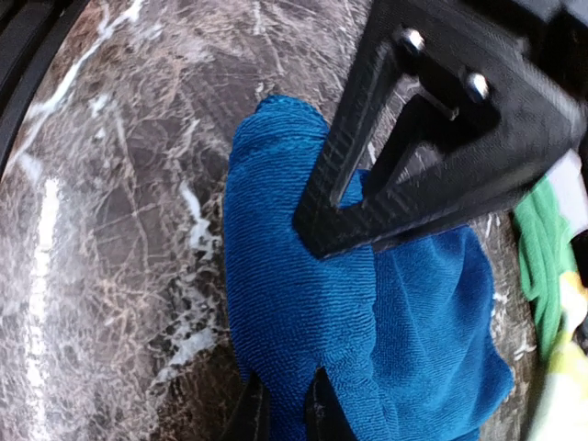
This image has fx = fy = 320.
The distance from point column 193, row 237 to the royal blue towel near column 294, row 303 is 53mm.
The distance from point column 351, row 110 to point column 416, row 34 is 28mm.
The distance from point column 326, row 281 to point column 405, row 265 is 75mm.
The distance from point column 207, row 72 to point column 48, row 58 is 85mm.
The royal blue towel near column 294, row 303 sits 84mm from the camera.
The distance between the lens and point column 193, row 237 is 117mm.
